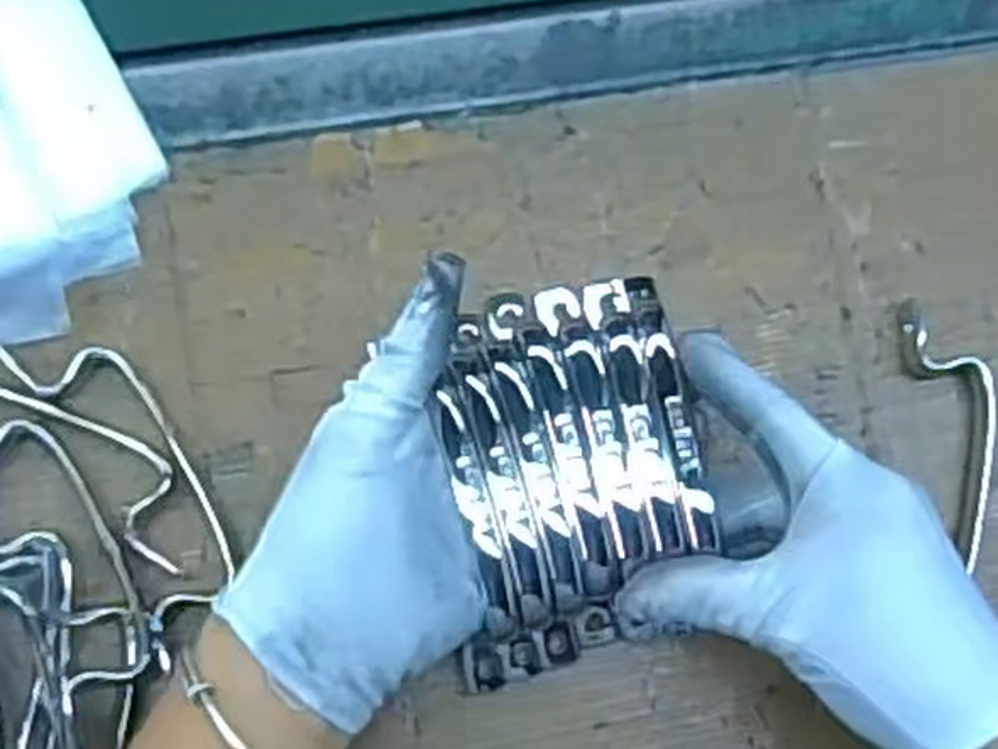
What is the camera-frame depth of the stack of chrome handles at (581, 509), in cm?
42.0
